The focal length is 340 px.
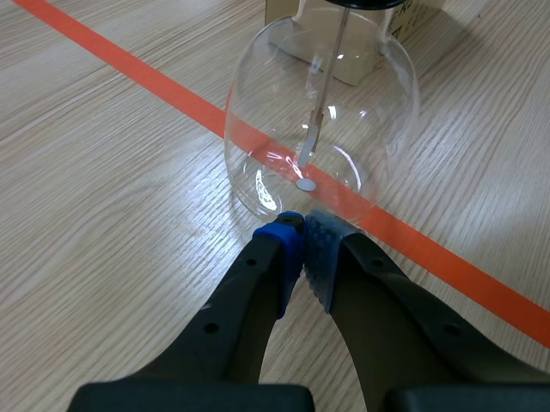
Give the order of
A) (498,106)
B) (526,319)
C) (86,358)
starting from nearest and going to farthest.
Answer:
(86,358)
(526,319)
(498,106)

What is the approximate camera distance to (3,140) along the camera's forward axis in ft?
0.696

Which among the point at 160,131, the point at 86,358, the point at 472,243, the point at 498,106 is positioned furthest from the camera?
the point at 498,106

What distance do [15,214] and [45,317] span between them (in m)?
0.066

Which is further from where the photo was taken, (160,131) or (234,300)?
(160,131)

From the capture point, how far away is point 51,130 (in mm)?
220

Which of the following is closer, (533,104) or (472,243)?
(472,243)

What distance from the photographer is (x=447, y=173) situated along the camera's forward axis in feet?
0.745

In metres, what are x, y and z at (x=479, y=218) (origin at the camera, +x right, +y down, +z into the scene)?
(0.126, 0.003, 0.209)

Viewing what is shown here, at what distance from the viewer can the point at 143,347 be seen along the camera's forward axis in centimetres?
15.5

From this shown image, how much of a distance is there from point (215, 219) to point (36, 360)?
0.345 feet

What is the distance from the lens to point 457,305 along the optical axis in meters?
0.177

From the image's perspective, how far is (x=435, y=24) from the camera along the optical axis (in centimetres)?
32.9

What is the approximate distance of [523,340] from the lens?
0.171 m

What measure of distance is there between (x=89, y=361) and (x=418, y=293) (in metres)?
0.146

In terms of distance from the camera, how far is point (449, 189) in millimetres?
220

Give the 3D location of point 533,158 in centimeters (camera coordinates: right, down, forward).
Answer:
(18.4, -4.0, 24.1)

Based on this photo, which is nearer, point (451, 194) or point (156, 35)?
point (451, 194)

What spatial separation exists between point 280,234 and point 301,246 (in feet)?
0.054

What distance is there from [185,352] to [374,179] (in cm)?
17.5

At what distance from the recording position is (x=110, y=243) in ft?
0.594

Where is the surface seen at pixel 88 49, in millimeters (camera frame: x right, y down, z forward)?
(-151, -131, 267)

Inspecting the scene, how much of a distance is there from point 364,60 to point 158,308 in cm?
14.5
